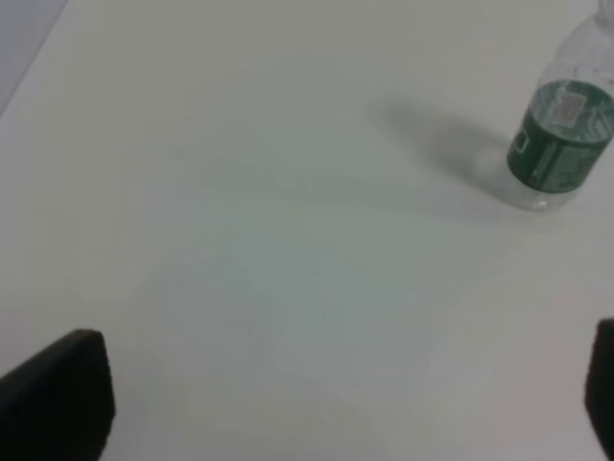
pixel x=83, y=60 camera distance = 0.495 metres
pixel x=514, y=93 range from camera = 0.480 metres
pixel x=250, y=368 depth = 0.321 metres
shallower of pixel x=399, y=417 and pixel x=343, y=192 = pixel x=399, y=417
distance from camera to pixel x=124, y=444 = 0.292 metres
